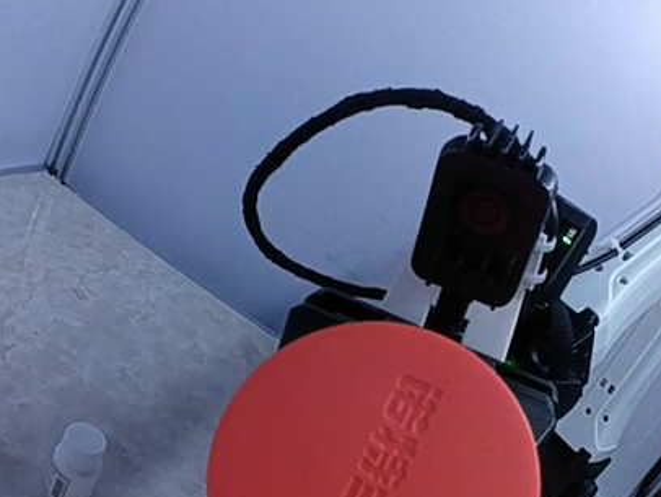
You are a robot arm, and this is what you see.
Input: Determine the distance from the point at (272,465) to the point at (658,85). (in cm) A rough figure will do. Digits only.
Output: 71
Input: From this vantage point, how far off is the point at (25,471)? (in cm) A rough figure will do. Digits only.
Output: 34
Input: For this image, is the point at (658,85) less than 100 cm away from the camera?
Output: Yes.
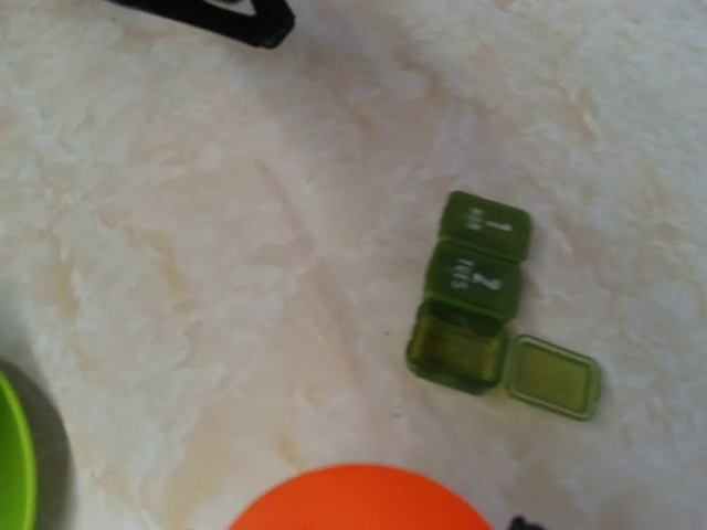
Input: Determine the distance from the point at (108,426) to the point at (199,343). (in cm) A rough figure will do. Digits only.
Output: 5
Input: From this vantage point, how far off is the point at (87,220)? (in cm) A rough figure will do. Digits only.
Output: 26
Input: For this image, is the point at (572,286) less than 40 cm away from the camera?
Output: Yes.
